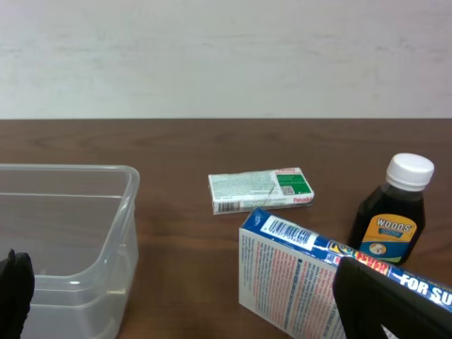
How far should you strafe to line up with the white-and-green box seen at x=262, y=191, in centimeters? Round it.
9 centimeters to the right

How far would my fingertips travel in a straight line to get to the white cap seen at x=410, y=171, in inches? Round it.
roughly 9 inches

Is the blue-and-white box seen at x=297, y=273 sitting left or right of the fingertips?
right

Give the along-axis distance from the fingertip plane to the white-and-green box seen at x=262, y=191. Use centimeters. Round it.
roughly 25 centimeters

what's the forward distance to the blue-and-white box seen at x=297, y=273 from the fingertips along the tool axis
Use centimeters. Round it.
roughly 8 centimeters

